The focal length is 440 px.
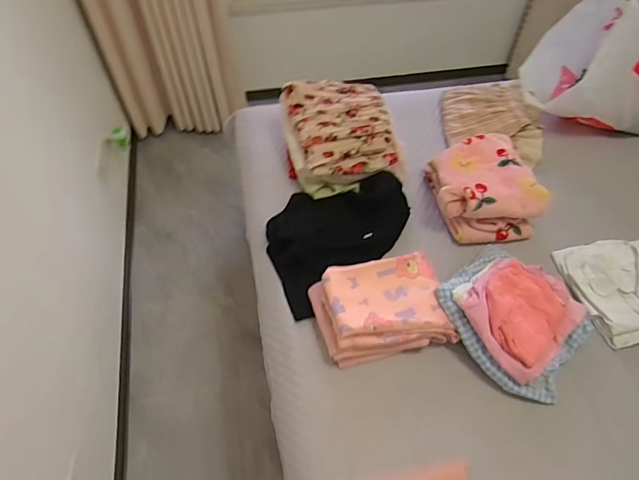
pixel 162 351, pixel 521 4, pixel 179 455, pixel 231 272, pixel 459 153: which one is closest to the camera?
pixel 459 153

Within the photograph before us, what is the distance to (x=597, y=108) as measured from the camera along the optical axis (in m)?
1.250

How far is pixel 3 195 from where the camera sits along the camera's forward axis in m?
1.153

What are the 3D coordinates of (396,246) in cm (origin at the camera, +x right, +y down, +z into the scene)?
(18.9, 1.5, 107.0)

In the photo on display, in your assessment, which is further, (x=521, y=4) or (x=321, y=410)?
(x=521, y=4)

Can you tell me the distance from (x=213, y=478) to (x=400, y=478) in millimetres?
691

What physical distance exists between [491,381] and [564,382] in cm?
14.8

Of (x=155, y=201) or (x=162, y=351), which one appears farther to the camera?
(x=155, y=201)

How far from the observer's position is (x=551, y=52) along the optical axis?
128.7cm

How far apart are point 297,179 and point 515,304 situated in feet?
1.993

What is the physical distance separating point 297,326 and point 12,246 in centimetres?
75.0

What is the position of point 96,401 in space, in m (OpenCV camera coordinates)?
(-0.585, 0.427, 1.203)

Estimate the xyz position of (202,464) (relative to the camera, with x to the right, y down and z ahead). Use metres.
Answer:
(-0.329, 0.636, 1.271)

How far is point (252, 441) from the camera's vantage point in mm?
1287

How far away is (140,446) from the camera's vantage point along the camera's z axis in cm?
128.8

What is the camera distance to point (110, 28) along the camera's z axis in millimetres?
1732

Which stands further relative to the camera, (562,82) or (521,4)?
(521,4)

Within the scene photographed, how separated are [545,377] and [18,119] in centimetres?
139.1

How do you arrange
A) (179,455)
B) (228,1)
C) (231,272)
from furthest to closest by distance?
1. (228,1)
2. (231,272)
3. (179,455)

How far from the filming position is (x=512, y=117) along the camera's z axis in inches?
49.50

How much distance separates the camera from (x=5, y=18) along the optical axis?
1.146 meters

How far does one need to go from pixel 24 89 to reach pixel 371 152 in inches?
36.24

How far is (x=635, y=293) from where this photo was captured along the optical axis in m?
0.962
